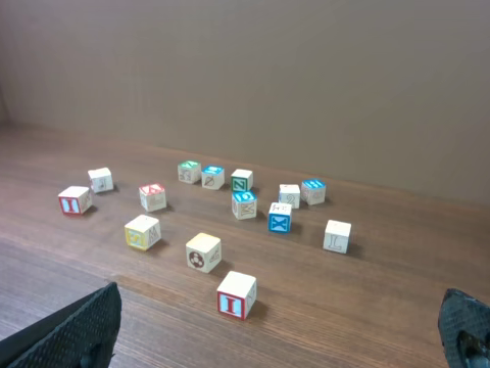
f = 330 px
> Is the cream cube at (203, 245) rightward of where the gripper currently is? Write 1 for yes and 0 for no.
0
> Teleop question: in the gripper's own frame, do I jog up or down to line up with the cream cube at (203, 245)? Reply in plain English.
You'd move down.
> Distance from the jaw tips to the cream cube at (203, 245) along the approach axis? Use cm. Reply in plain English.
I'd say 24.1 cm.
